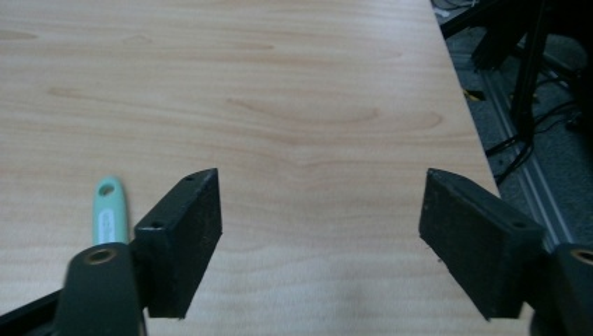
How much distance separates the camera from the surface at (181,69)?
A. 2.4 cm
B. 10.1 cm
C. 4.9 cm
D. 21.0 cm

D

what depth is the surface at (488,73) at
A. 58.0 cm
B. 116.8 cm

B

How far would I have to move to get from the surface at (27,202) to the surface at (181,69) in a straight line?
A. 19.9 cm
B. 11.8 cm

B

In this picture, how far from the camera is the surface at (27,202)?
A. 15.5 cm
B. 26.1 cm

A

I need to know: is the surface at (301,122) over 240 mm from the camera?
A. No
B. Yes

A

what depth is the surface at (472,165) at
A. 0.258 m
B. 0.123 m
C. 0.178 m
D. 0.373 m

C

